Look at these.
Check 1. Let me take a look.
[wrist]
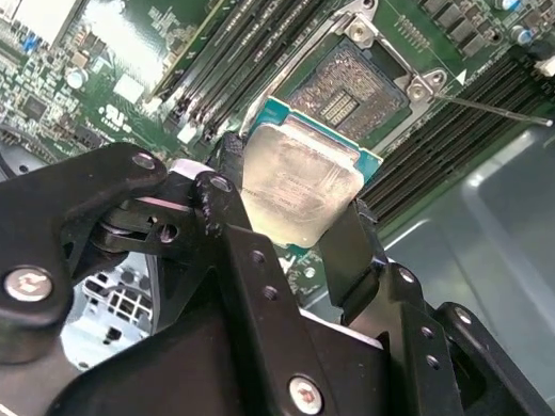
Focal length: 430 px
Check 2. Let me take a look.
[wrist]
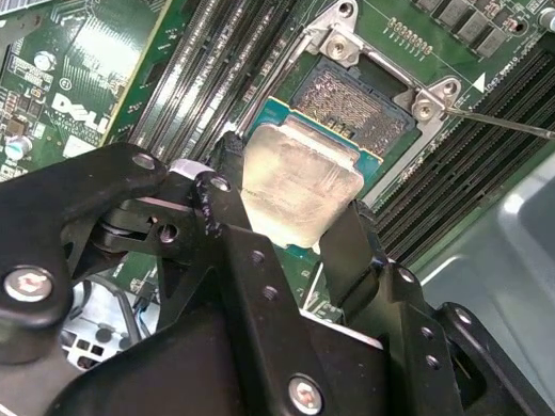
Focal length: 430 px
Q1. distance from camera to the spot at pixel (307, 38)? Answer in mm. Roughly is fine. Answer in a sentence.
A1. Its depth is about 168 mm.

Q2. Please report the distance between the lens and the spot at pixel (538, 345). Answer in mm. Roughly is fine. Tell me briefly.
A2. About 165 mm from the camera.

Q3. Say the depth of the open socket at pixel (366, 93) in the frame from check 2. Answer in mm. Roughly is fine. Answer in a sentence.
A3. That's 179 mm.

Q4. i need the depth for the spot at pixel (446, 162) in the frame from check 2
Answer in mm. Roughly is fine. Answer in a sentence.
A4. The spot at pixel (446, 162) in the frame from check 2 sits about 199 mm away.

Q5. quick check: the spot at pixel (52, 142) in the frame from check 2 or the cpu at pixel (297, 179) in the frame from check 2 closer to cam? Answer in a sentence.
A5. The cpu at pixel (297, 179) in the frame from check 2 is closest.

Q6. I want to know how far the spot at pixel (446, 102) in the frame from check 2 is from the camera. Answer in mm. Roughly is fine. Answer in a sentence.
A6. I'd say 183 mm.

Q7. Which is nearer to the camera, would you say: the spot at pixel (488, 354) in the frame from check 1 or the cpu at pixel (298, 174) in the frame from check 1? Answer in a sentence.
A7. The spot at pixel (488, 354) in the frame from check 1 is the nearer one.

